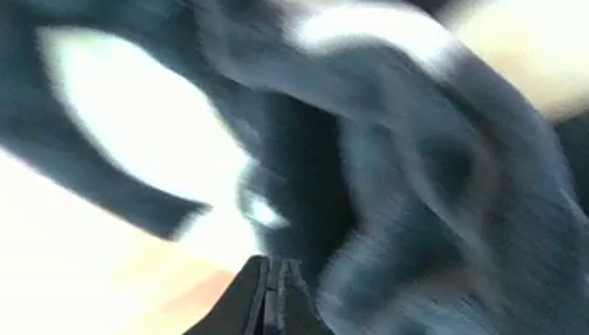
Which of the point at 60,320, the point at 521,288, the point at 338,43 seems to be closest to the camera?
the point at 521,288

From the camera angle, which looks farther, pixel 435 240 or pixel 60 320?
pixel 60 320

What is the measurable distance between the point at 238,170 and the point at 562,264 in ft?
0.351

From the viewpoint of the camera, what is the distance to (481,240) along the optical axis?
0.145 m

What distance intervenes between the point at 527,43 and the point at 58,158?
5.15 inches

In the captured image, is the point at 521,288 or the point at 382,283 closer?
the point at 521,288

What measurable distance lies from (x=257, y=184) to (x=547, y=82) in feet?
0.275

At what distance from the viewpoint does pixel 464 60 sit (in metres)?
0.153

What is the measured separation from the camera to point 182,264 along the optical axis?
24.5 centimetres

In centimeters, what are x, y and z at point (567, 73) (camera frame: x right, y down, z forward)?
(7.2, -2.5, 19.1)

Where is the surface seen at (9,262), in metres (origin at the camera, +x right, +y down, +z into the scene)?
(-0.088, 0.030, 0.227)

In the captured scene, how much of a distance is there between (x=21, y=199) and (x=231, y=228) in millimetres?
64

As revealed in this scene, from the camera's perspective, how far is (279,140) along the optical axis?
194 mm

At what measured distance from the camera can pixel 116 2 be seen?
0.188 m

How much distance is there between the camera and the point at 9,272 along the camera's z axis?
0.750ft

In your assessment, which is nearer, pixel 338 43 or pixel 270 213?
pixel 338 43

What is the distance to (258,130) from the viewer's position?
0.641 ft

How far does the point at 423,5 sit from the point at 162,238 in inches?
4.36

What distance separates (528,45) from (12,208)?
155mm

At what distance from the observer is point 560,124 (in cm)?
18.9

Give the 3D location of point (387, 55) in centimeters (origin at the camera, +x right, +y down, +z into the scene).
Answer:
(2.0, -2.4, 15.4)

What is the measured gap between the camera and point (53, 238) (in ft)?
0.745

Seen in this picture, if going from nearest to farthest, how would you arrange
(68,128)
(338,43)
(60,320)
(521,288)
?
1. (521,288)
2. (338,43)
3. (68,128)
4. (60,320)
